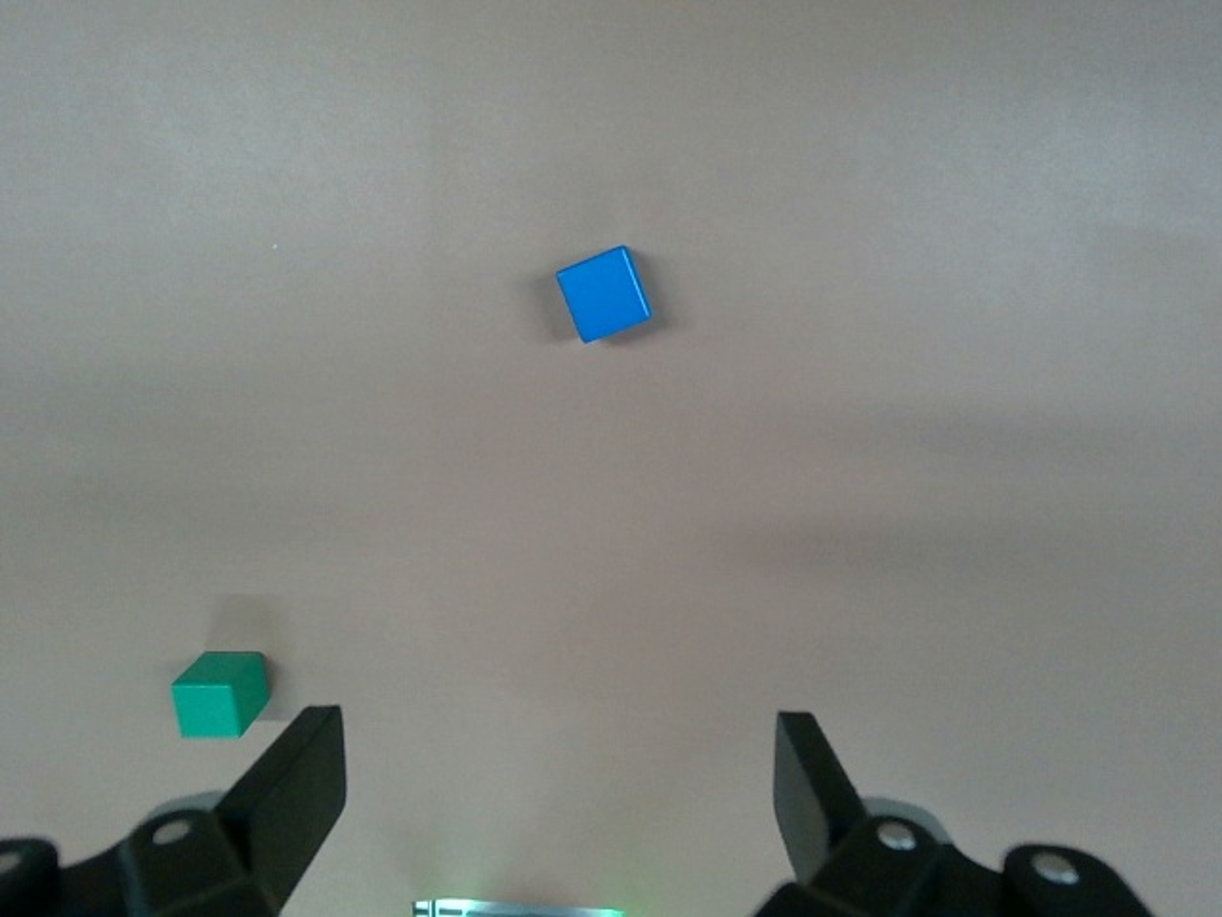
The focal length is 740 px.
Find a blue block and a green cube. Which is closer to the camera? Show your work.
Blue block: pixel (604, 295), depth ~ 48.1 cm
Green cube: pixel (222, 692), depth ~ 56.8 cm
Compare the depths: 48.1 < 56.8
Closer to the camera: blue block
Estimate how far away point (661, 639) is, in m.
0.602
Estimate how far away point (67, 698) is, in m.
0.624
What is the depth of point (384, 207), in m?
0.512
